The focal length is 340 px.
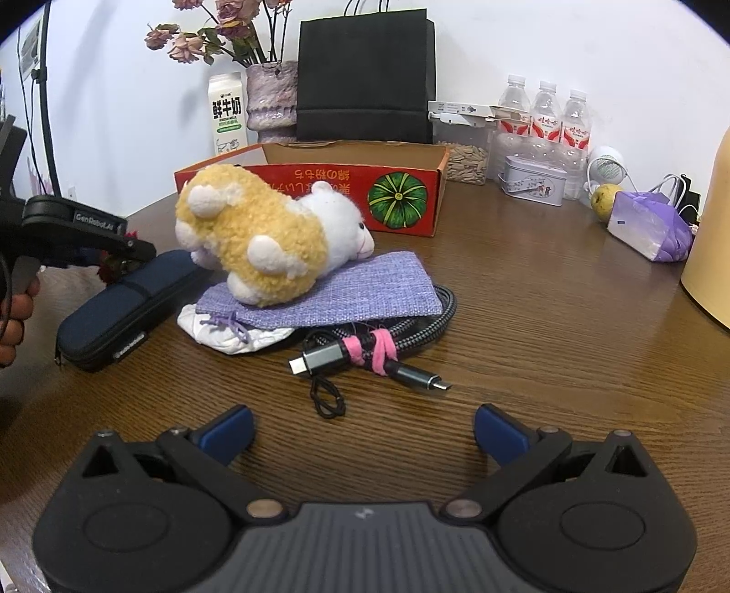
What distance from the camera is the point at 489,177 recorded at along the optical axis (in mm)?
566

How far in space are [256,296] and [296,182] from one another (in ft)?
0.65

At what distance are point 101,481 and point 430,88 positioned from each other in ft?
2.17

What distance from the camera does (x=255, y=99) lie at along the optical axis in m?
0.54

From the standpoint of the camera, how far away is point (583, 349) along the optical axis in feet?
0.64

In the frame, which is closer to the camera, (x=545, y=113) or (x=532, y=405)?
(x=532, y=405)

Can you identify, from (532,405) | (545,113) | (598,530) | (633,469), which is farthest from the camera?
(545,113)

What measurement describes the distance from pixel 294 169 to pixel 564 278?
0.29 meters

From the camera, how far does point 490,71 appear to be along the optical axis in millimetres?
479

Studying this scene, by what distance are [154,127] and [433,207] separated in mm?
992

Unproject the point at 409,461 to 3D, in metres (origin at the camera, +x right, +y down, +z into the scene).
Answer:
(0.019, 0.058, 0.140)

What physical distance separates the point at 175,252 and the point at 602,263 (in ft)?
1.41

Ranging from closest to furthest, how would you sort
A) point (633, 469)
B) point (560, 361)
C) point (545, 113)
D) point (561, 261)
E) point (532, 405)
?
point (633, 469)
point (532, 405)
point (560, 361)
point (561, 261)
point (545, 113)

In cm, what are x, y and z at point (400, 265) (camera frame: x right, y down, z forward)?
(2.3, -4.2, 22.1)

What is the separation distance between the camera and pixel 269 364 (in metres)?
0.19

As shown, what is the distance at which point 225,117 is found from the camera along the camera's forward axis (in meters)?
0.54

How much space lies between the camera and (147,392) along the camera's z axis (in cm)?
16.6

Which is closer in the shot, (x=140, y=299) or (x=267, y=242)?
(x=267, y=242)

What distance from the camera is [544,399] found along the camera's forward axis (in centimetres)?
16.5

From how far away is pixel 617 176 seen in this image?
453mm

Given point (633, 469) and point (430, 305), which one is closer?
point (633, 469)

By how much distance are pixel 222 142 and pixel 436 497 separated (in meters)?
0.71

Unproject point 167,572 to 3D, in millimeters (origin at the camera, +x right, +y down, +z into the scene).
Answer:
(-30, 36, 34)
